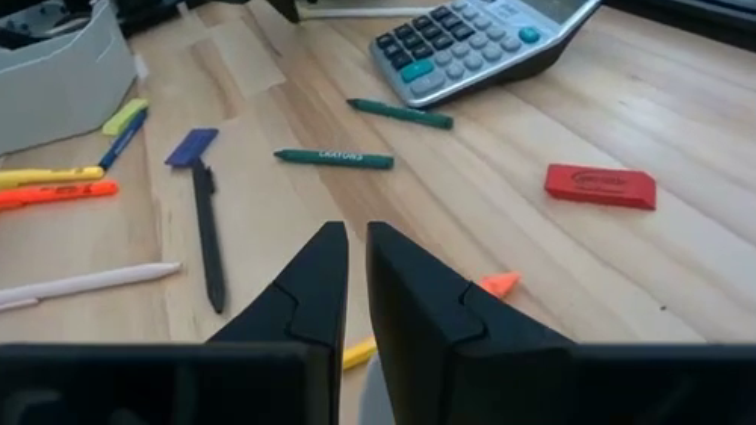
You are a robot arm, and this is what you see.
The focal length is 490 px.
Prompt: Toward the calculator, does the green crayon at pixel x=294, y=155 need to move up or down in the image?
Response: up

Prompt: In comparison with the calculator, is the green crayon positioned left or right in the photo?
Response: left

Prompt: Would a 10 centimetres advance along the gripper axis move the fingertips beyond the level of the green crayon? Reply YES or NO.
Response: NO.

